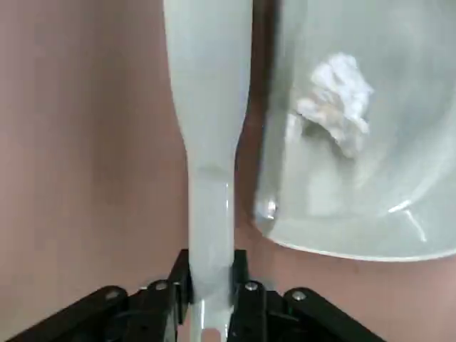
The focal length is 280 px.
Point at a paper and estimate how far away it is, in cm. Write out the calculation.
Position in the image: (338, 101)
Endpoints: (311, 72), (368, 123)
Span in pixels = √((368 − 311)² + (123 − 72)²) = 76 px
Real span ≈ 5.0 cm
Distance from the camera = focal length × real span / span in pixels = 280 × 5.0 / 76 = 18.4 cm
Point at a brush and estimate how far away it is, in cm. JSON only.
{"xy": [209, 92], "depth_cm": 11.2}
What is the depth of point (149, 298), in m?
0.101
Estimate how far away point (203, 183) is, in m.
0.121
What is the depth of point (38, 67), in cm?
21.4
